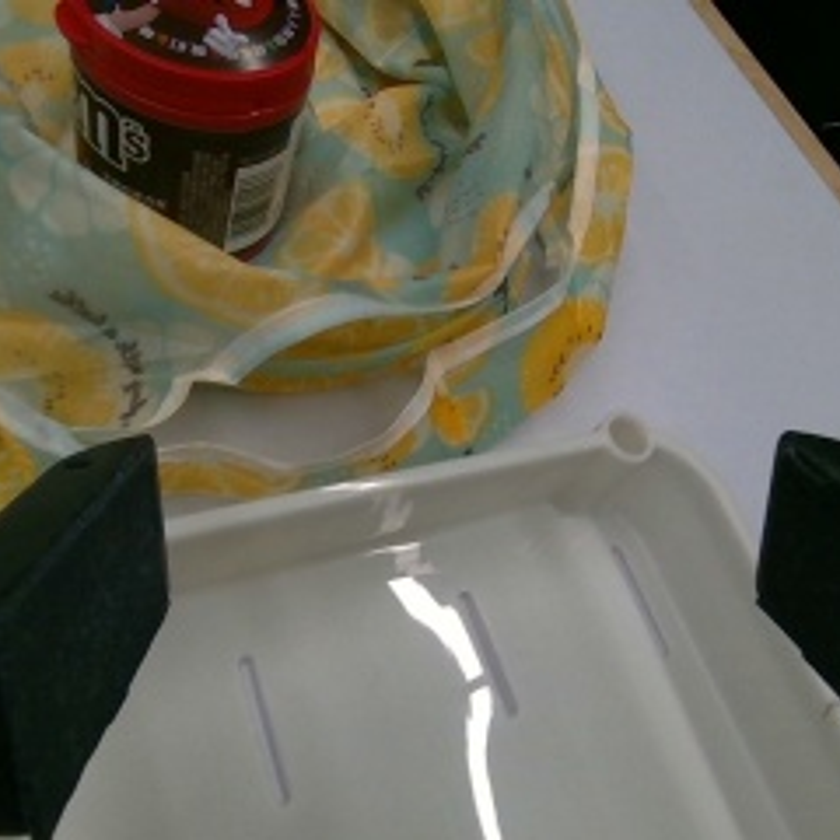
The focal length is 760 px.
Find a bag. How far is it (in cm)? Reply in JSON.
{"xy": [29, 323], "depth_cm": 18.3}
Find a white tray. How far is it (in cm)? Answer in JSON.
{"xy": [467, 656], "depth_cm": 20.9}
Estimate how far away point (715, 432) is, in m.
0.285
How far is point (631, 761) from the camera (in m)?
0.209
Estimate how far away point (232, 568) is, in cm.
19.2
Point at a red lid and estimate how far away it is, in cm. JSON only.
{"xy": [204, 61], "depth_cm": 18.5}
